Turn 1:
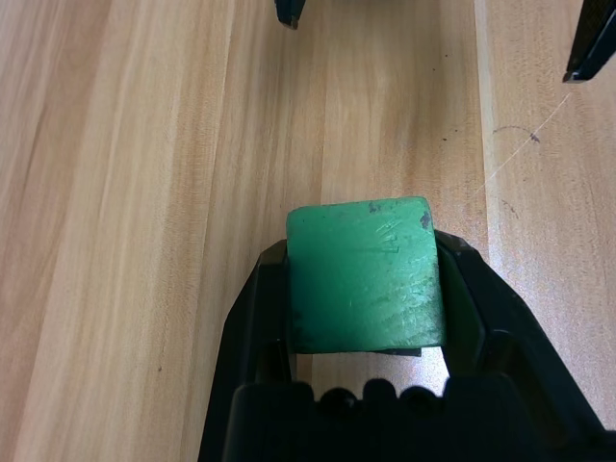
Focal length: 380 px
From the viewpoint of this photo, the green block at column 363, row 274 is eleven centimetres away.
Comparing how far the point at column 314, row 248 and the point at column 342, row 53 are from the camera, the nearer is the point at column 314, row 248.
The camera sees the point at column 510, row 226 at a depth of eighteen centimetres.
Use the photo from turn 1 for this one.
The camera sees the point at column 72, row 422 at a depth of eighteen centimetres.
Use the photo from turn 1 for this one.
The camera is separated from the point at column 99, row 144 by twenty-two centimetres.
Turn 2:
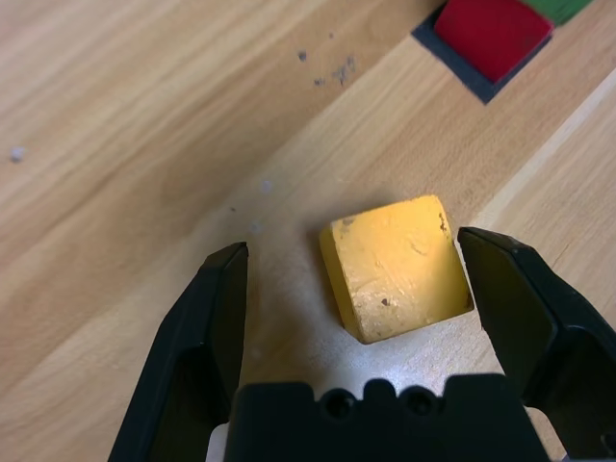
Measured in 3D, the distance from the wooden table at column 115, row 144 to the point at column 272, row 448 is fifteen centimetres.
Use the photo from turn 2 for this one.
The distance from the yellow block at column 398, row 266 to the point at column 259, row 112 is ten centimetres.
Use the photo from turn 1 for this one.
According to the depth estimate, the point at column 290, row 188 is twenty centimetres from the camera.
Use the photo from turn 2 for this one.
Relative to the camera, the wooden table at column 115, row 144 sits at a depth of sixteen centimetres.
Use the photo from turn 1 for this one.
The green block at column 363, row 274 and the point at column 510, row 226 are eleven centimetres apart.
